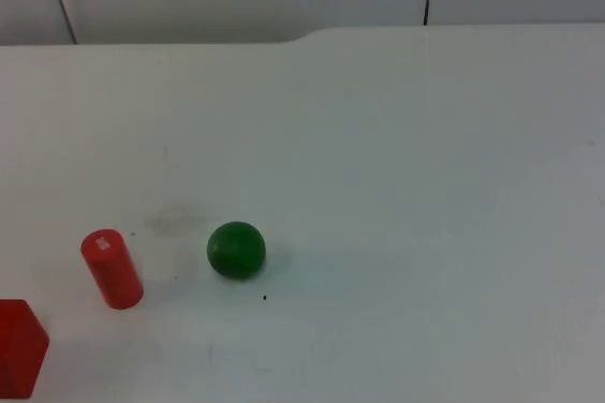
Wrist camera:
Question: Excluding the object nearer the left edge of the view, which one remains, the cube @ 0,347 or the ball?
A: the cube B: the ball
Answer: B

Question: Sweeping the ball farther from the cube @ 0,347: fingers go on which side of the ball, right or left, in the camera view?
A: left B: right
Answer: A

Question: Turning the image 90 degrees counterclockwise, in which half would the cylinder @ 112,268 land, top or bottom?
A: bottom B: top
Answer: A

